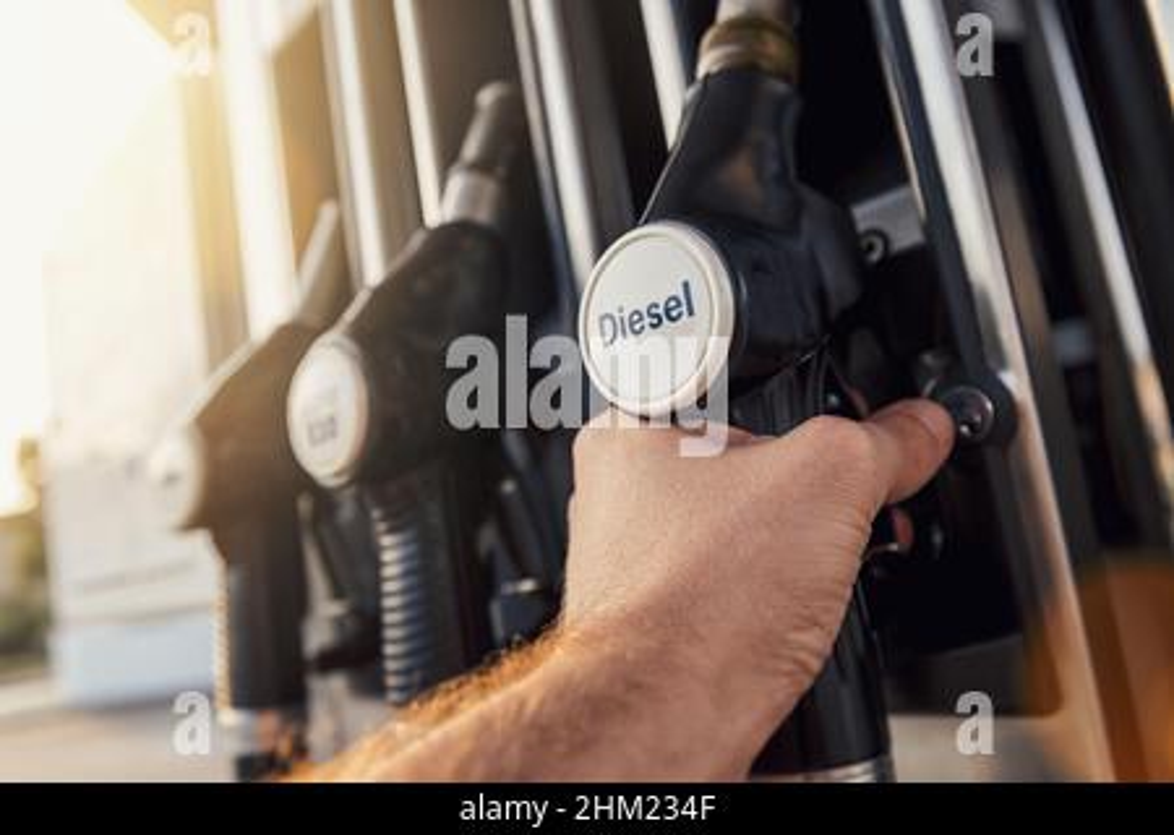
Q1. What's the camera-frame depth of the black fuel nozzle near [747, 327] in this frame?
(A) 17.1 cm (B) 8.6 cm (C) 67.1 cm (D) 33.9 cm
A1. C

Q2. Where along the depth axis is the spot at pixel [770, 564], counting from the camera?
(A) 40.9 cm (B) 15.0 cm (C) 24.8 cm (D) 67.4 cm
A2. D

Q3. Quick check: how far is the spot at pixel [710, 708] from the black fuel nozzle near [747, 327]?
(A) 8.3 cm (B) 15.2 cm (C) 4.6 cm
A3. B

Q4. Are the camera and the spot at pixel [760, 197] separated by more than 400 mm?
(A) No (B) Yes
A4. B

